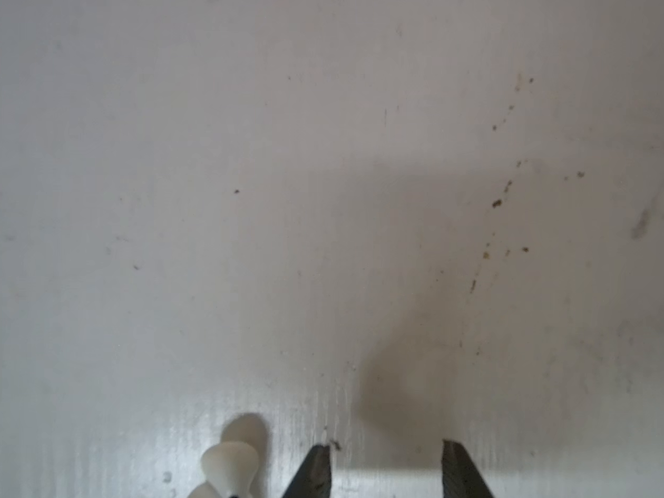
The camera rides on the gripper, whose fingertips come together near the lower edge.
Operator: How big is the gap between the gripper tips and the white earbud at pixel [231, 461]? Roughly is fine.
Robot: I estimate 5 centimeters.
